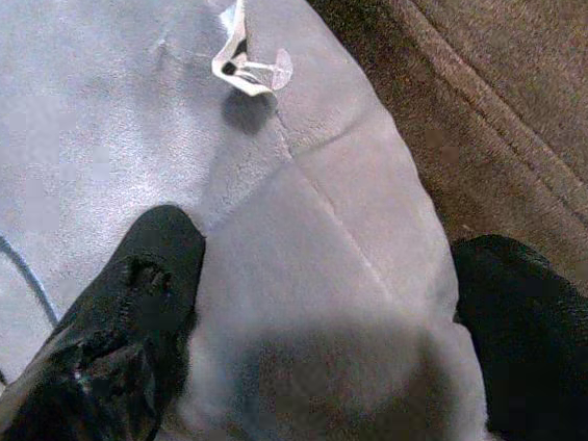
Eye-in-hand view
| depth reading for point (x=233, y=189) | 3 inches |
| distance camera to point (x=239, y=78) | 3 inches |
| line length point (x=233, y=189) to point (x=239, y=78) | 1 inch |
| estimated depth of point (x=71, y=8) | 4 inches |
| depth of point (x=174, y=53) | 4 inches |
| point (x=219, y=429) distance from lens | 3 inches |
